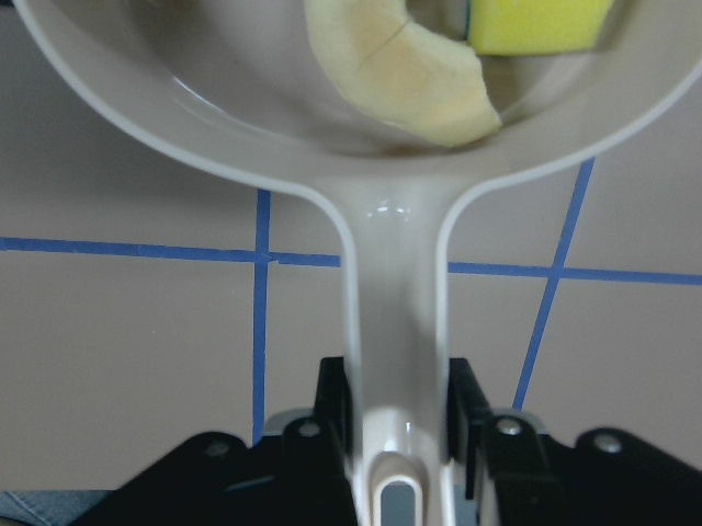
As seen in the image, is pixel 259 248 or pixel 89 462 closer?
pixel 259 248

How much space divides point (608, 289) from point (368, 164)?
332 millimetres

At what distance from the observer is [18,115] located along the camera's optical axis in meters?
0.326

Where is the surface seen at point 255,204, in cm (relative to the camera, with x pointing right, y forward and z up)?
(-7.5, 36.6, 4.1)

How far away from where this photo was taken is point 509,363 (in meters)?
0.451

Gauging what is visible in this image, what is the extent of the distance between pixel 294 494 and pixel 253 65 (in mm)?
158

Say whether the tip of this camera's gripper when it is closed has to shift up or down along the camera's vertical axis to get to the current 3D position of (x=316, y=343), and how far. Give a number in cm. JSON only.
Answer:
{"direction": "down", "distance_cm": 2.8}

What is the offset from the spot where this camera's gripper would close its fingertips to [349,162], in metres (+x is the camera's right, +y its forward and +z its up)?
(-0.015, 0.020, 0.073)

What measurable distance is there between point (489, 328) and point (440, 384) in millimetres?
305

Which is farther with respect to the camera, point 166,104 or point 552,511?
point 166,104

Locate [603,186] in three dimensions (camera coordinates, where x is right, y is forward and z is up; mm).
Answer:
(186, 392, 57)

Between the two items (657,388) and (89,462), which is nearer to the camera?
(89,462)

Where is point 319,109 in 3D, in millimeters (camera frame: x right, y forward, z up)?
(-15, 196, 58)

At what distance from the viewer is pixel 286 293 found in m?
0.397

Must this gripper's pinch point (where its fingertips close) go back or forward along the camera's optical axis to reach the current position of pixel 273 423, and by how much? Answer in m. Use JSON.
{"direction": "back", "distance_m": 0.045}

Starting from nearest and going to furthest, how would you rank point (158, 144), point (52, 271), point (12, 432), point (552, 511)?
1. point (552, 511)
2. point (158, 144)
3. point (52, 271)
4. point (12, 432)

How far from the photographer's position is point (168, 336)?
1.320 feet

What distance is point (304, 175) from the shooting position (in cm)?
15.4

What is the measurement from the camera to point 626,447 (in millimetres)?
101

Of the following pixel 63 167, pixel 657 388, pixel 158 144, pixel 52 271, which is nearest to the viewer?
pixel 158 144

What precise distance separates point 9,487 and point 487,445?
506 mm

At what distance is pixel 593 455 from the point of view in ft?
0.336

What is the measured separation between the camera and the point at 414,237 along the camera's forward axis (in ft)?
0.486

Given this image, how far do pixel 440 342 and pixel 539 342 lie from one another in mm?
333

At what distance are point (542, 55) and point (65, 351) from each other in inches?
15.37

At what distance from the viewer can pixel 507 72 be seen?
7.81 inches

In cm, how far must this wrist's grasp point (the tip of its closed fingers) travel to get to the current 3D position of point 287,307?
25.3
